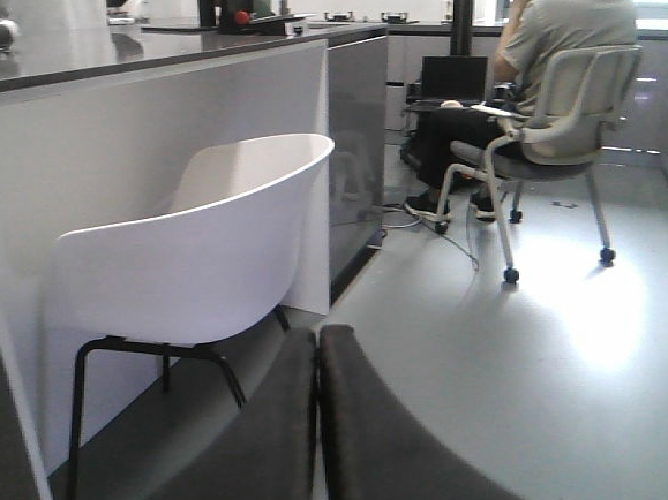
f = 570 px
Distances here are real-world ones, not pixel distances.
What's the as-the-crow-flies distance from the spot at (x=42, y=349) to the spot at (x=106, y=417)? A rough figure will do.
~0.3 m

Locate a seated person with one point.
(x=560, y=28)

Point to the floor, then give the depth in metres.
(x=560, y=350), 1.8 m

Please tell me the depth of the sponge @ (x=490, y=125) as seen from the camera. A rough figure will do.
not visible

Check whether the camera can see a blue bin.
no

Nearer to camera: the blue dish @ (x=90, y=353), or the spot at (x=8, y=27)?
not in frame

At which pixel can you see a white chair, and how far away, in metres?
(x=202, y=249), 0.9 m

